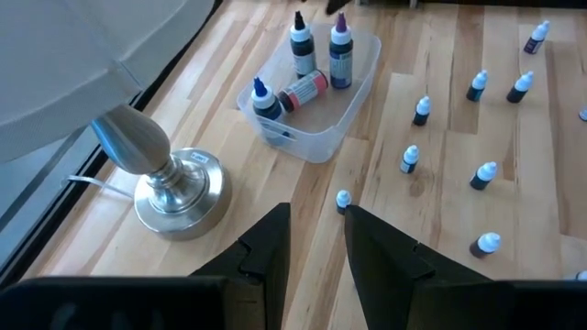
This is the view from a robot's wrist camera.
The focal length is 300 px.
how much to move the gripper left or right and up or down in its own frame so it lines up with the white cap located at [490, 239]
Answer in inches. 7.6 right / 4.7 down
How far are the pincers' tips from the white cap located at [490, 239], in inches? 11.1
